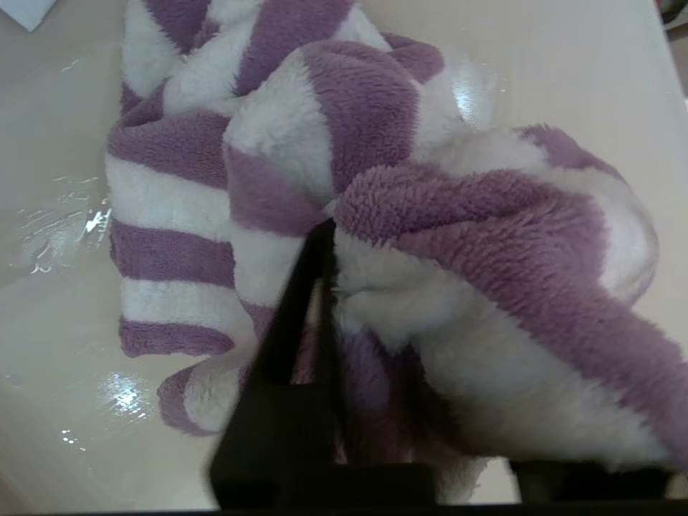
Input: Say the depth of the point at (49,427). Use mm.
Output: 222 mm
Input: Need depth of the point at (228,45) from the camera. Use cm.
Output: 13.9 cm
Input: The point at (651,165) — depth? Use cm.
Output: 23.5 cm
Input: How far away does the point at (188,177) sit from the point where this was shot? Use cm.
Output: 14.9 cm
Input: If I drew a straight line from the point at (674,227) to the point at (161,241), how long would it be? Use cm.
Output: 25.8 cm
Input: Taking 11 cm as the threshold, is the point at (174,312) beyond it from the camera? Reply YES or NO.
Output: YES
